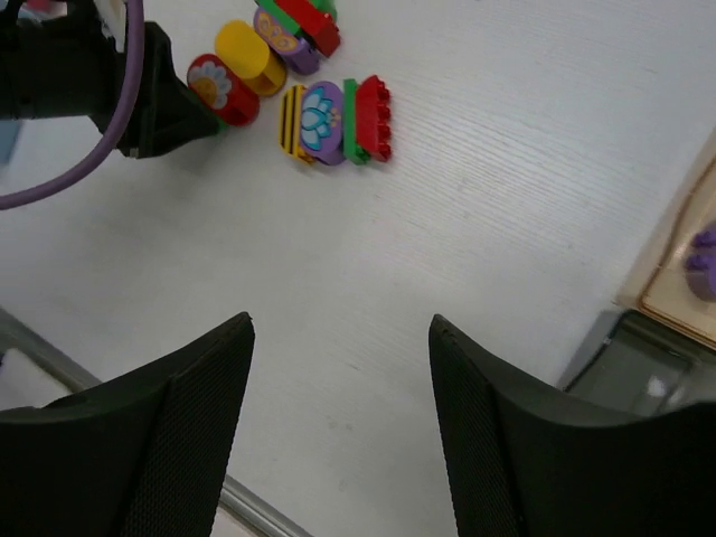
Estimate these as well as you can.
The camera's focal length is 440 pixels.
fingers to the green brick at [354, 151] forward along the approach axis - 8.7 inches
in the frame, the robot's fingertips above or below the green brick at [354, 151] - below
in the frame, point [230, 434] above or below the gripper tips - below
